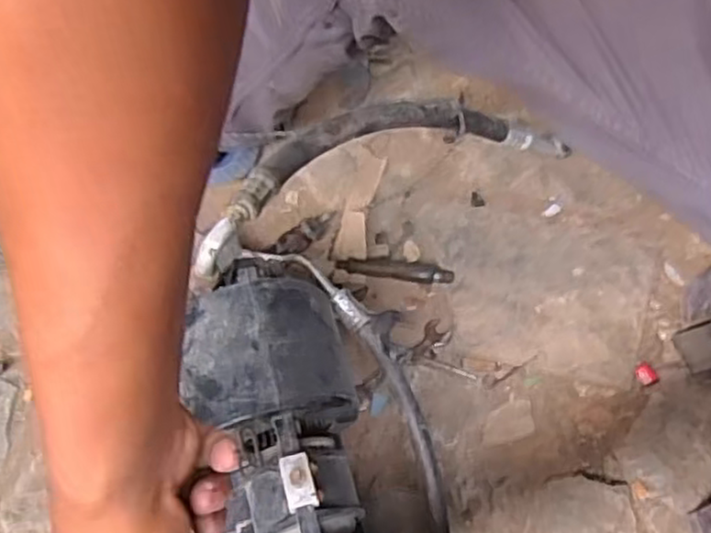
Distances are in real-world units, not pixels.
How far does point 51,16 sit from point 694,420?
2.375 feet

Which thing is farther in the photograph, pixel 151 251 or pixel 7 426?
pixel 7 426

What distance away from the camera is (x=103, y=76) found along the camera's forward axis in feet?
0.590

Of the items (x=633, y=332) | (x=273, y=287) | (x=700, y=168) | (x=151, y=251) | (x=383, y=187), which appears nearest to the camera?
(x=151, y=251)

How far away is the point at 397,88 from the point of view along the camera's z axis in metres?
0.946

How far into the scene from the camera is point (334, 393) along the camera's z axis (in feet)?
1.713

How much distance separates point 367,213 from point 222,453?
582 mm

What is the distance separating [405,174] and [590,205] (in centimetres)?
22.1

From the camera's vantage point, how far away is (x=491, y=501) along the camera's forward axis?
0.733 meters

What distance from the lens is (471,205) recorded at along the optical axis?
34.04 inches

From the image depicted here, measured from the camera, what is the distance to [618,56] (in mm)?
449

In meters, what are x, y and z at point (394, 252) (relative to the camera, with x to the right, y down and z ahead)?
(0.048, -0.013, 0.861)

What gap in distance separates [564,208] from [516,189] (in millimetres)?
61

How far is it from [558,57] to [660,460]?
1.487ft

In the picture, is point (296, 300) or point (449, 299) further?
point (449, 299)

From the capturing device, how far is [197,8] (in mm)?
184

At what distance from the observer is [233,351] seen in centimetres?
51.2

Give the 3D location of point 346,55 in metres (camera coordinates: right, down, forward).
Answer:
(-0.006, -0.178, 0.657)

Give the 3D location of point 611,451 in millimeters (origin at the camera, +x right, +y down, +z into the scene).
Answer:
(269, 195, 731)

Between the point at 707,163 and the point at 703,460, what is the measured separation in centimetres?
40.1

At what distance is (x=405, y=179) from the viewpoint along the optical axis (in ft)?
2.950

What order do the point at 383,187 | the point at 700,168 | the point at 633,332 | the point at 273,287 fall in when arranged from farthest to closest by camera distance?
the point at 383,187 → the point at 633,332 → the point at 273,287 → the point at 700,168
